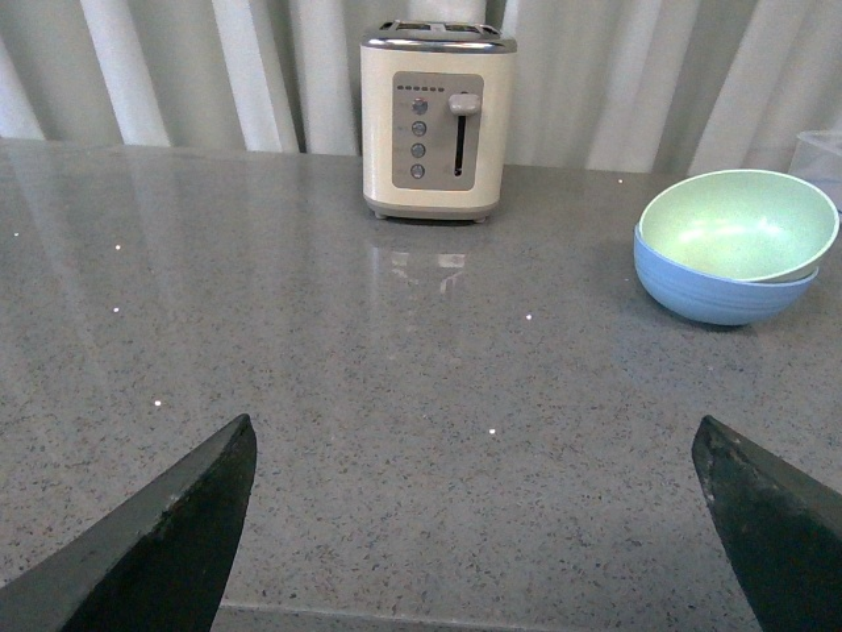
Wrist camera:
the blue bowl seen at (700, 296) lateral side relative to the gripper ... Right.
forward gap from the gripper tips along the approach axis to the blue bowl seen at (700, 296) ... 10.3 in.
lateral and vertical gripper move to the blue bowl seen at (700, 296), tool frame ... 7.7 in right and 4.1 in down.
